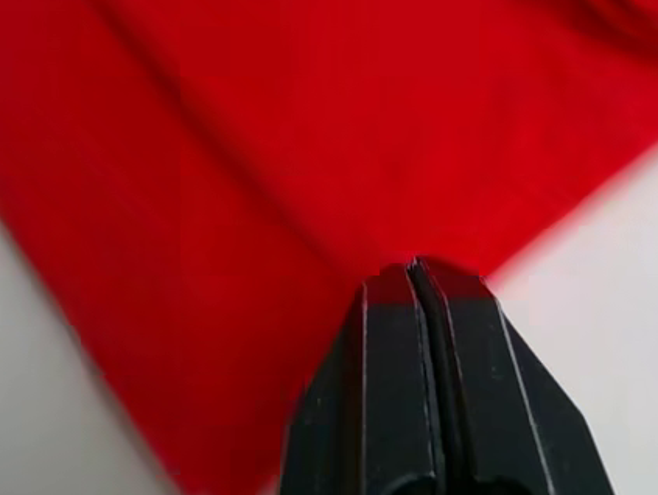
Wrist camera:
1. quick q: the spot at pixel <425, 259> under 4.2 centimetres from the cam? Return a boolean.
False
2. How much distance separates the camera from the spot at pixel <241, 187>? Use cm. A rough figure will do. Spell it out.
Twelve centimetres.
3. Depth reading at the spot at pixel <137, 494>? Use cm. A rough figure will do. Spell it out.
Ten centimetres.
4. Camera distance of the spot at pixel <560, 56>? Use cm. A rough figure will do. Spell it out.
Fifteen centimetres.
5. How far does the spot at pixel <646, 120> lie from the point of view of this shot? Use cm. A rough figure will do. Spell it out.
Fifteen centimetres.
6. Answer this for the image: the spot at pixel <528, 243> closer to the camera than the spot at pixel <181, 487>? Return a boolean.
False
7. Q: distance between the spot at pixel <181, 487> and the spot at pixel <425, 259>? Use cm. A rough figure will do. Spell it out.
Five centimetres.
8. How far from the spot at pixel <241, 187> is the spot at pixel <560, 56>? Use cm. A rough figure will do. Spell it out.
Nine centimetres.
